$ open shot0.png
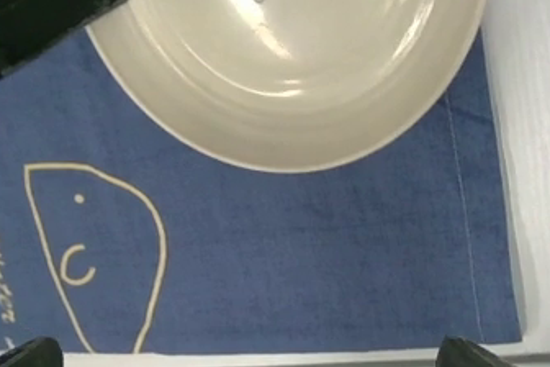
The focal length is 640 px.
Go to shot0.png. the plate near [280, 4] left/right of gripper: Right.
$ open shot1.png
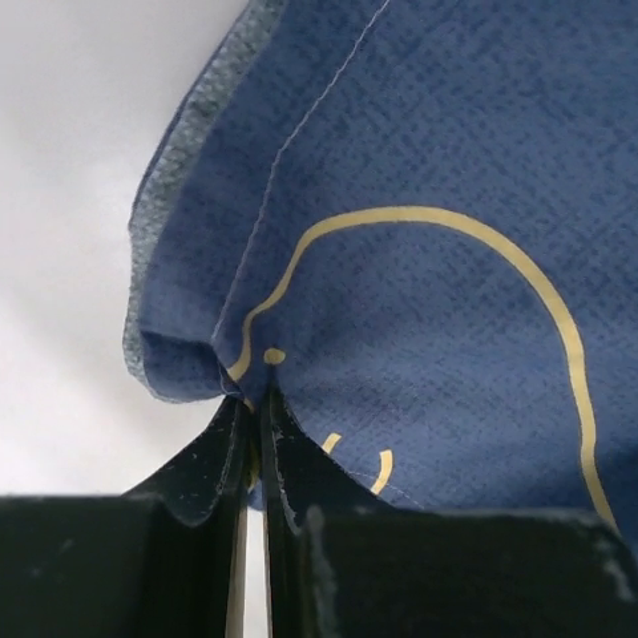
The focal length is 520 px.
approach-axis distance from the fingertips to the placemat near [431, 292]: 1.4 cm.
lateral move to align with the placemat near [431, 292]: Right by 4.6 cm.
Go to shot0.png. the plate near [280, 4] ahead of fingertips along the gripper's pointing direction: 20.4 cm.
